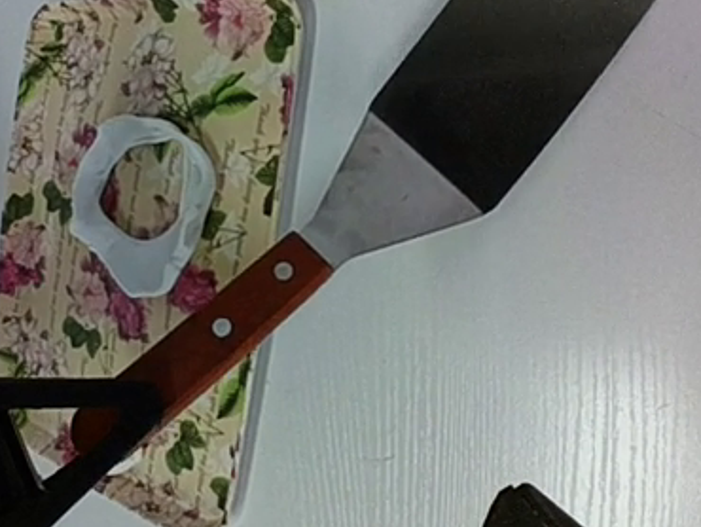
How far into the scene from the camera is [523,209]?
0.854 feet

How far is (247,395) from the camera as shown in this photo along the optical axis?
32.0 cm

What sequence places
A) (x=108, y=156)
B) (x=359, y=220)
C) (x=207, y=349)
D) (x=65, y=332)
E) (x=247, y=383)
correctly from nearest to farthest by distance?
(x=207, y=349) < (x=359, y=220) < (x=247, y=383) < (x=108, y=156) < (x=65, y=332)

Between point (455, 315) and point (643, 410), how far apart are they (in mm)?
89

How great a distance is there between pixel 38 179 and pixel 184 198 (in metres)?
0.13

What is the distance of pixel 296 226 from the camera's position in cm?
30.5

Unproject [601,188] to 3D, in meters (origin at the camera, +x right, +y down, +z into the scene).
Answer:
(0.100, -0.027, 0.246)

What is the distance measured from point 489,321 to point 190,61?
0.20 metres

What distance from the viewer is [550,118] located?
252mm

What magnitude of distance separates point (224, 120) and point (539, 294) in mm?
175

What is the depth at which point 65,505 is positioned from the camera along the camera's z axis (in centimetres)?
19.2

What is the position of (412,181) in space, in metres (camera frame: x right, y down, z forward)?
(0.027, -0.035, 0.278)

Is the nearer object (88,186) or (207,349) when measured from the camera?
(207,349)

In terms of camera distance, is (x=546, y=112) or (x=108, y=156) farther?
(x=108, y=156)

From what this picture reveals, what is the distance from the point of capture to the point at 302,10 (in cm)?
29.7

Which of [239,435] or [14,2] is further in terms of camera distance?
[14,2]

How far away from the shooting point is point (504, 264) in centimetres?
26.4

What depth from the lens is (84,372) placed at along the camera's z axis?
1.228 ft

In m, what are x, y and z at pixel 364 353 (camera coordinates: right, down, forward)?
(0.007, 0.040, 0.294)

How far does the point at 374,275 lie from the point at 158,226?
5.03 inches

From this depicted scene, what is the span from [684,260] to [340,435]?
169 mm

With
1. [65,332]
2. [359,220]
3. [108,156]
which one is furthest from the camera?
[65,332]

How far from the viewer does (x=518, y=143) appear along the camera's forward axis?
0.847 ft
